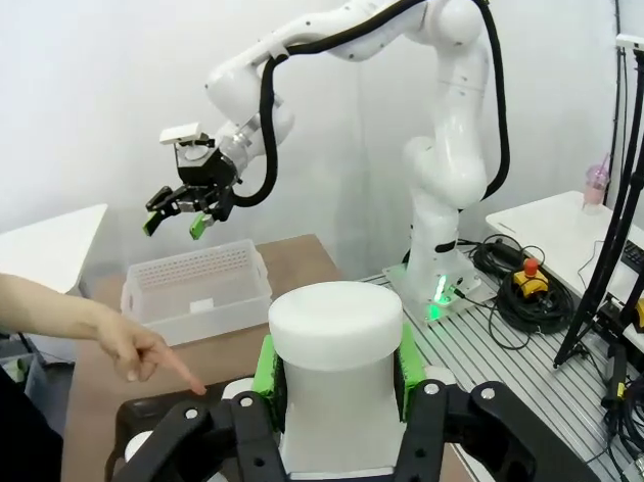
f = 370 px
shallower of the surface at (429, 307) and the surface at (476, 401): The surface at (476, 401)
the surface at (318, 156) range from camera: 1548 millimetres
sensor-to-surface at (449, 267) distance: 902 millimetres
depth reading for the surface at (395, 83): 1472 millimetres
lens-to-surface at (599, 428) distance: 538 millimetres
